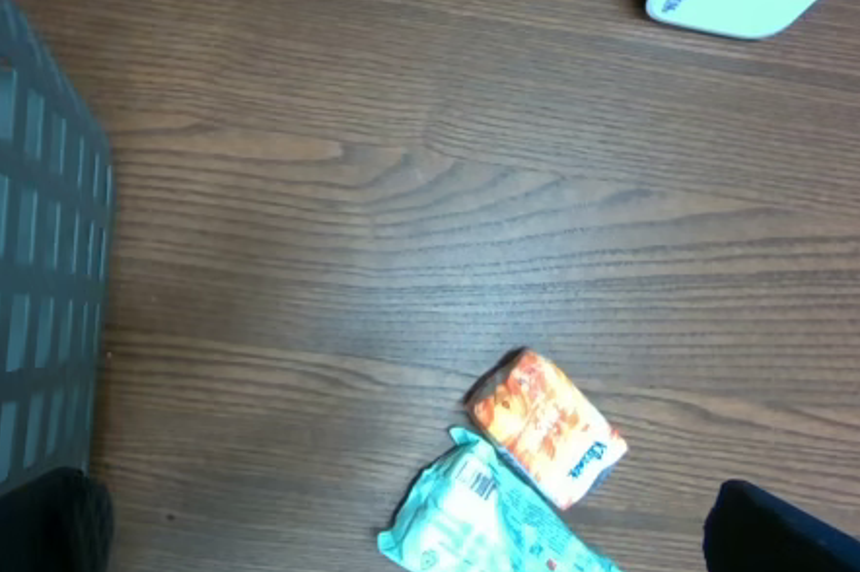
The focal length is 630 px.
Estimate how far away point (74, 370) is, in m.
0.280
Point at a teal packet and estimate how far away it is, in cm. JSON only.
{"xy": [481, 537], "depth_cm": 33.6}
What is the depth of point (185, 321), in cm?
35.3
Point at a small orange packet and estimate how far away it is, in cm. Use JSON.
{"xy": [532, 411], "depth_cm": 33.8}
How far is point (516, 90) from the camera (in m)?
0.380
